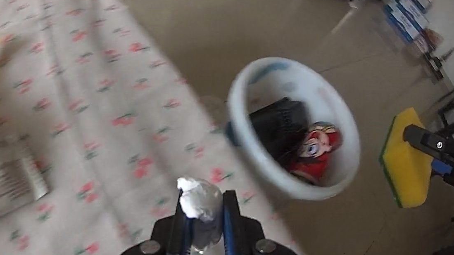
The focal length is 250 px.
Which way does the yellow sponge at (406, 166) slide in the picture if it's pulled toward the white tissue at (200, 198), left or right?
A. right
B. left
B
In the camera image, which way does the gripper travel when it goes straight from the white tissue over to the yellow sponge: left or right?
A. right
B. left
A
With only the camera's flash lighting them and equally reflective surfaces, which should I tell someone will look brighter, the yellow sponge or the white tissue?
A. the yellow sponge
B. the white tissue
B
